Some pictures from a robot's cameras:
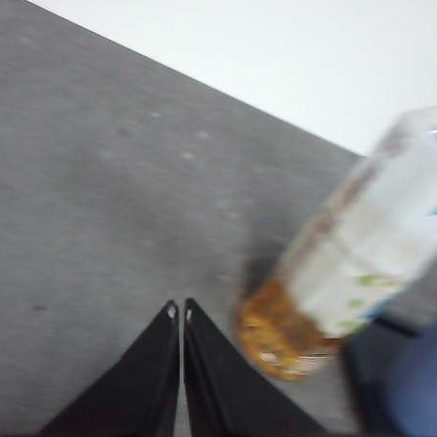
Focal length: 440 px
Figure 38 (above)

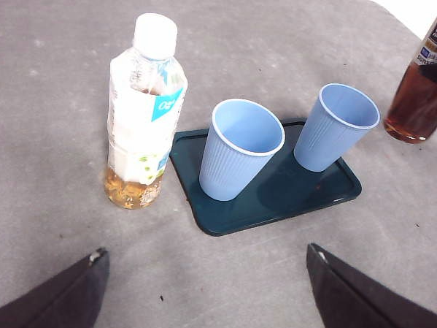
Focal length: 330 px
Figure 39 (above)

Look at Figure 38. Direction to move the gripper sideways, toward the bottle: right.
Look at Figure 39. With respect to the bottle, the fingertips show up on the right side of the frame.
